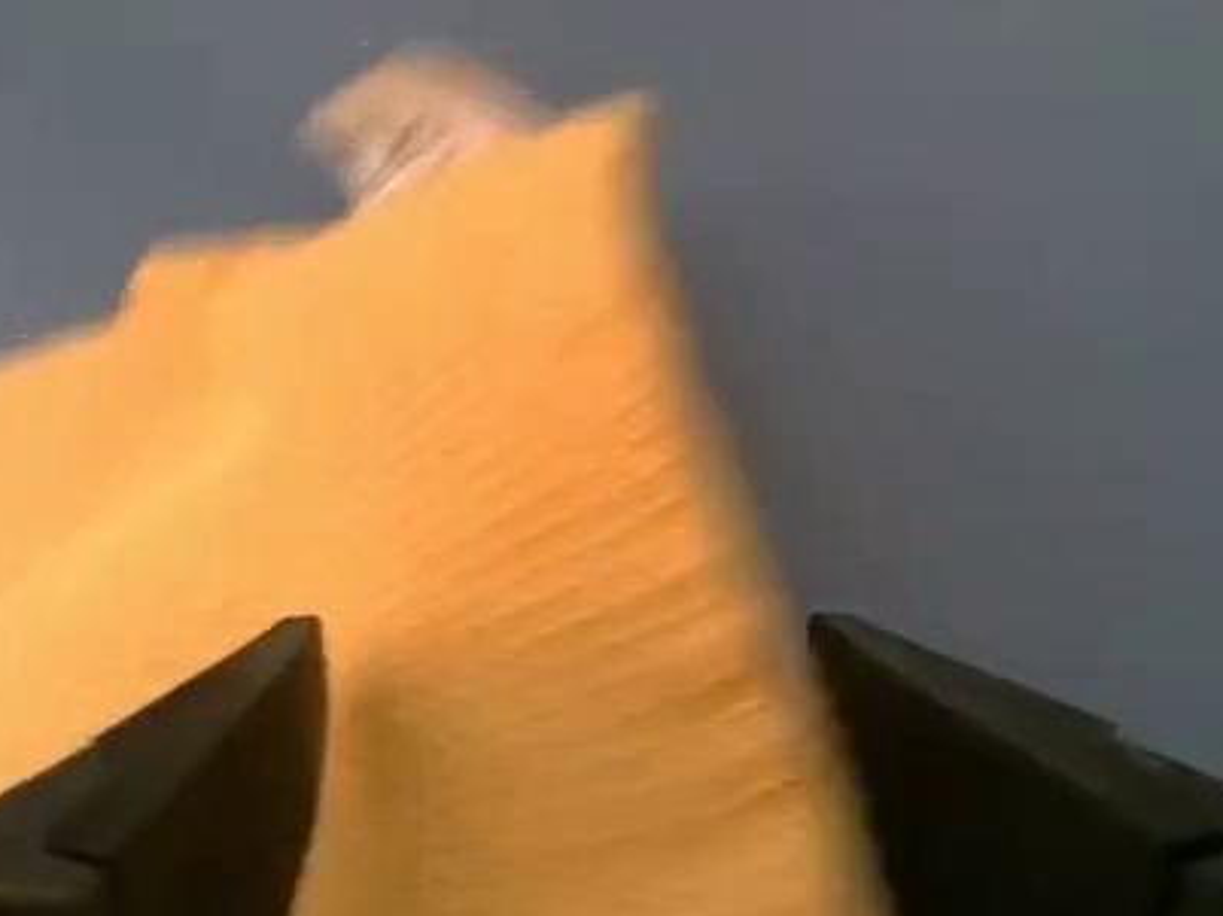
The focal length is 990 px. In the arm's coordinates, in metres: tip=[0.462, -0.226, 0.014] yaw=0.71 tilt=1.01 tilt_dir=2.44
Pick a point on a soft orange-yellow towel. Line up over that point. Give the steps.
Soft orange-yellow towel: at (375, 433)
Spot straight below the gripper: (578, 713)
Error right in the picture ≈ -0.027 m
Error up in the picture ≈ 0.047 m
Picture right, in the arm's axes = (cos(yaw), sin(yaw)) = (cos(0.71), sin(0.71)) = (0.758, 0.652)
Picture up, in the arm's axes = (-sin(yaw), cos(yaw)) = (-0.652, 0.758)
Move = error right * picture right + error up * picture up = -0.027 * (0.758, 0.652) + 0.047 * (-0.652, 0.758) = (-0.051, 0.018) m
Target = tip + move = (0.462, -0.226) + (-0.051, 0.018) = (0.411, -0.208) m
Length of the move = sqrt((-0.051)^2 + 0.018^2) = 0.054 m
Lined up to begin with (within 0.02 m)? 0.054 >= 0.02, so no
